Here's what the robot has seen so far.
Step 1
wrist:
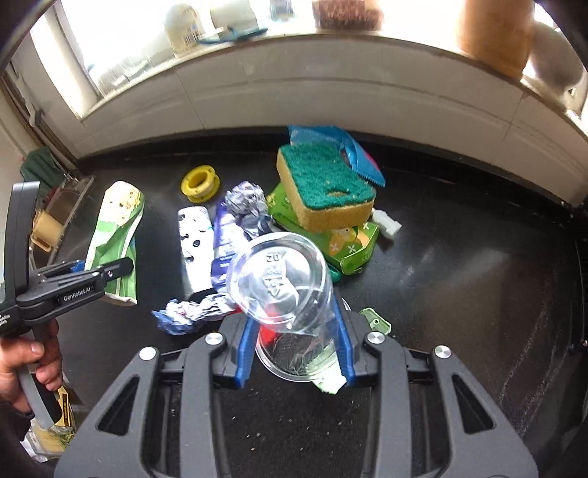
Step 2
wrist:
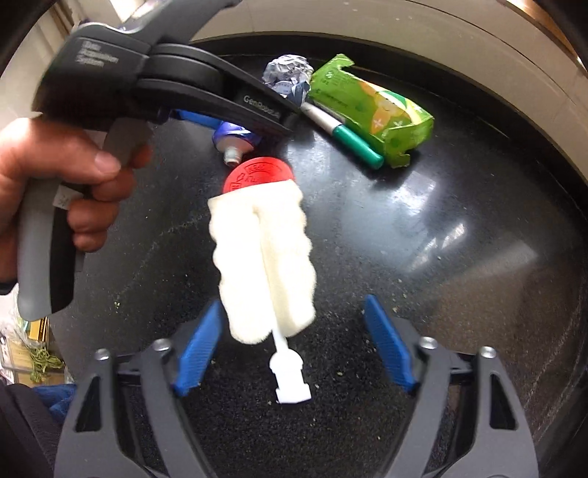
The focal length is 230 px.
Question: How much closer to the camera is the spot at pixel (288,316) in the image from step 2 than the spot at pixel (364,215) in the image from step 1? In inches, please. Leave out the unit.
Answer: 2.9

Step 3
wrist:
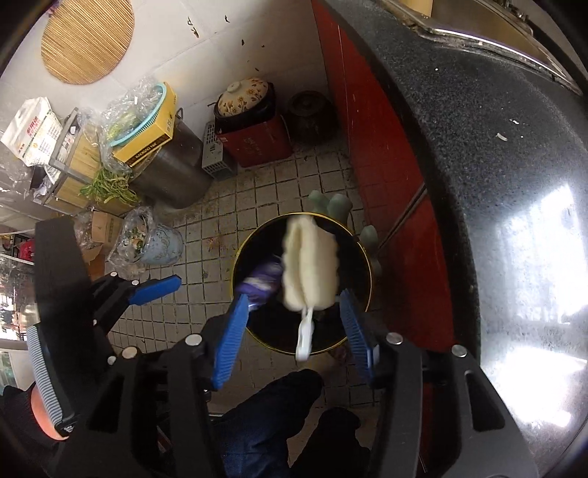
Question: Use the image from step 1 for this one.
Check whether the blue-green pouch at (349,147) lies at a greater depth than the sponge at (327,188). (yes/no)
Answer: Yes

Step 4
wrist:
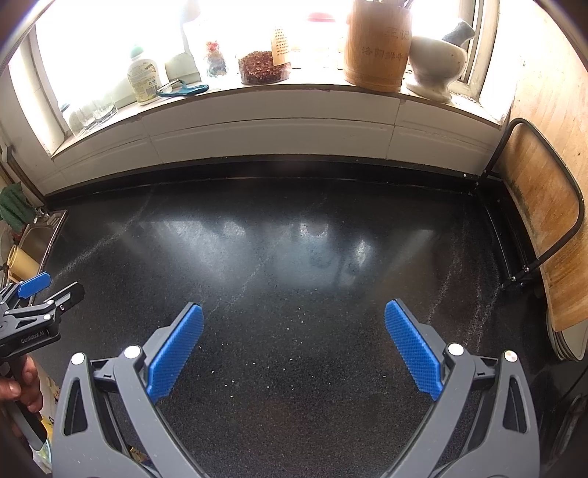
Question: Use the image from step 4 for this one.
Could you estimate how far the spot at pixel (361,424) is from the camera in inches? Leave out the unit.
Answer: 7.6

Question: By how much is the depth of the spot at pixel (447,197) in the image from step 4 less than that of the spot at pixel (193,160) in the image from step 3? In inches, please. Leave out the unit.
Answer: 20.6

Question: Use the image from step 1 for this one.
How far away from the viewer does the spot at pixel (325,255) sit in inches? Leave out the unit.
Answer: 8.1

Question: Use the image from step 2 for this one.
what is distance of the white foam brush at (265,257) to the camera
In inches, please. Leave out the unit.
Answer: 4.4

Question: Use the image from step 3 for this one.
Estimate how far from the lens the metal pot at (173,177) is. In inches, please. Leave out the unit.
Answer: 33.1

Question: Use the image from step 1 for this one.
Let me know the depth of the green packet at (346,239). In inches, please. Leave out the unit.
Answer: 7.4

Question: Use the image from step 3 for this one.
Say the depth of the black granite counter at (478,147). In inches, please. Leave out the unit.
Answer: 3.5

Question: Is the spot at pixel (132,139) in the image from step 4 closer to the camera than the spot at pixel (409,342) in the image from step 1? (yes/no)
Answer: No

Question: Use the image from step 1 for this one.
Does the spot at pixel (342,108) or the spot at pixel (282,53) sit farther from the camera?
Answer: spot at pixel (342,108)

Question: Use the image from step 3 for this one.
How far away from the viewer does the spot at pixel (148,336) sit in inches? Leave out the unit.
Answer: 38.7

